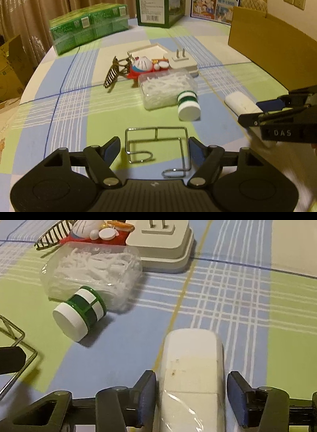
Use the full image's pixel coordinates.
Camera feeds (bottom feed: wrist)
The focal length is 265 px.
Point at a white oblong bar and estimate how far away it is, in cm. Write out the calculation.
Position in the image: (192, 363)
Opposite edges: (158, 388), (224, 390)
Apparent size = √((224 − 158)² + (390 − 388)²) = 66 px
Physical size ≈ 3.4 cm
Depth = focal length × physical size / apparent size = 265 × 3.4 / 66 = 13.7 cm
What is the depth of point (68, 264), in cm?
22.3
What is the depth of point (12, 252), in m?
0.286
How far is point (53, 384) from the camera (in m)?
0.167
